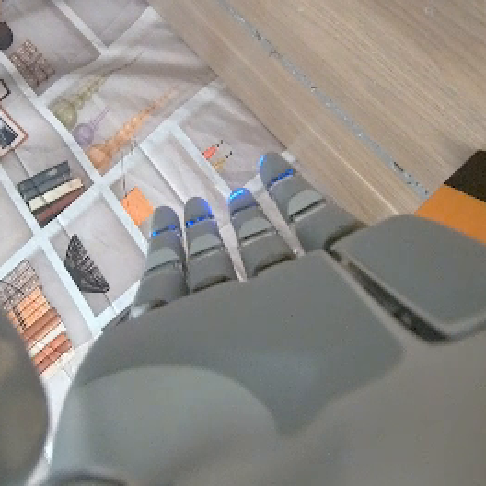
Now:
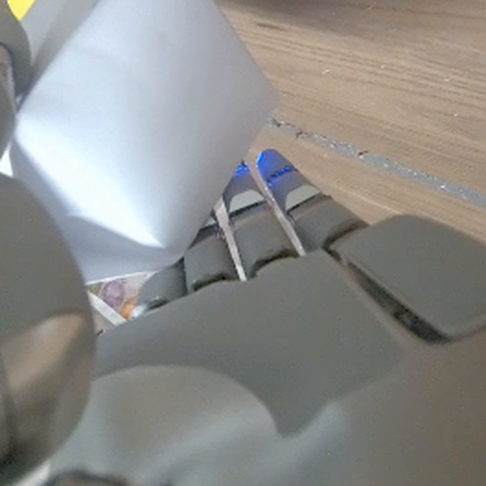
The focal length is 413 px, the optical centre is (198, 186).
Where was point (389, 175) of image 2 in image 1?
[328, 113]
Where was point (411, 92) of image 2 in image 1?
[351, 52]
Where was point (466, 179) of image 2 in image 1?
[375, 135]
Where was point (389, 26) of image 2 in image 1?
out of view
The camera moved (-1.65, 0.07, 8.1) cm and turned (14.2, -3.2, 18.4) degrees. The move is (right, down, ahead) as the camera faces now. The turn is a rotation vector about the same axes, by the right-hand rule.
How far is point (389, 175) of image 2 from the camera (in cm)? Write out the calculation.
Same point in image 1: (328, 113)
Lens distortion: small, but non-square pixels can throw off triangulation
Depth by eye ≈ 36.2 cm
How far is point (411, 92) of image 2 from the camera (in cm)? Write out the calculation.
Same point in image 1: (351, 52)
Lens distortion: small, but non-square pixels can throw off triangulation
Depth by eye ≈ 25.2 cm
